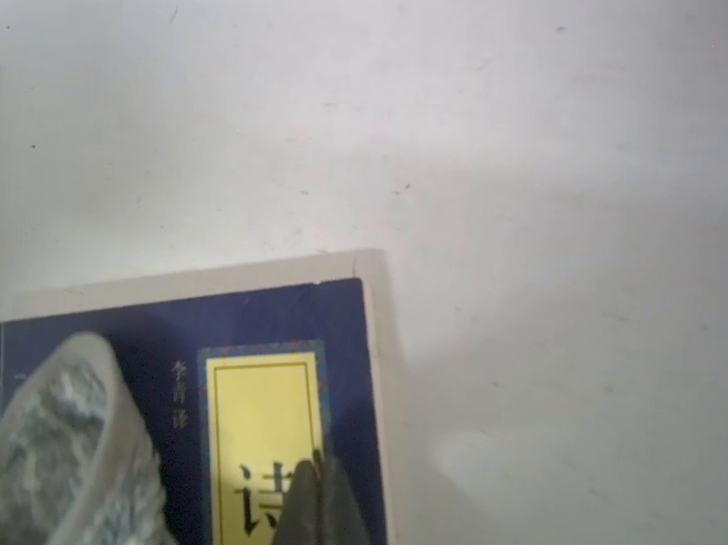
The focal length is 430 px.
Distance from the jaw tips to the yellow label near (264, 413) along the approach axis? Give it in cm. 1.6 cm
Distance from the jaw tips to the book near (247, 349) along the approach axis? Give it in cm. 2.5 cm
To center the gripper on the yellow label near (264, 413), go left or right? Left
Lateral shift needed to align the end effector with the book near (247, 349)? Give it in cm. 1.6 cm to the left
